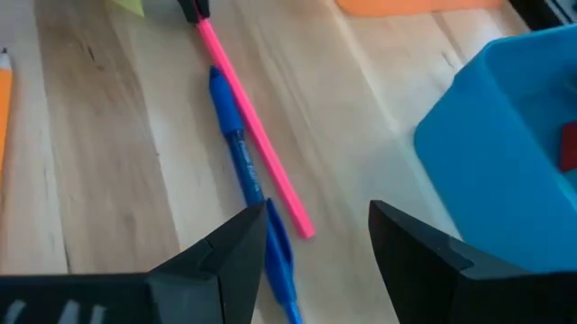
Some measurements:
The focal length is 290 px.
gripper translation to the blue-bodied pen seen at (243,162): left: 3.5 centimeters, up: 0.4 centimeters, forward: 4.2 centimeters
